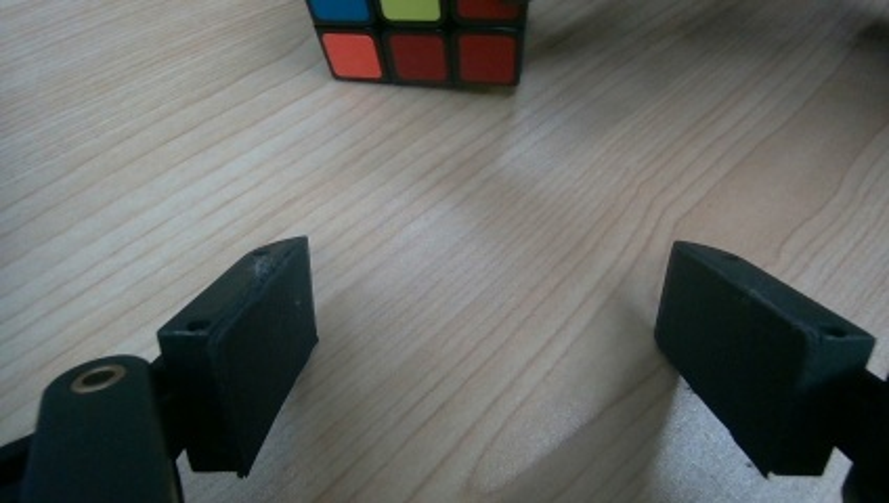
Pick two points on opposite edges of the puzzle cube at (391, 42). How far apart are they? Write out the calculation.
Actual size ~ 5.4 cm
Edge pixels: (321, 42), (521, 42)
Size in the image = 521 - 321 = 200 px
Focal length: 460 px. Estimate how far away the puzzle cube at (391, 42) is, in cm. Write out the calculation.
Depth = focal length * actual size / size in the image = 460 * 5.4 / 200 = 12.4 cm
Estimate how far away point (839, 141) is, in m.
0.13
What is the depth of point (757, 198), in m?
0.12
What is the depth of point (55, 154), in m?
0.12
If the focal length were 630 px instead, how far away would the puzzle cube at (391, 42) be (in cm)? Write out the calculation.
Depth = focal length * actual size / size in the image = 630 * 5.4 / 200 = 17.0 cm
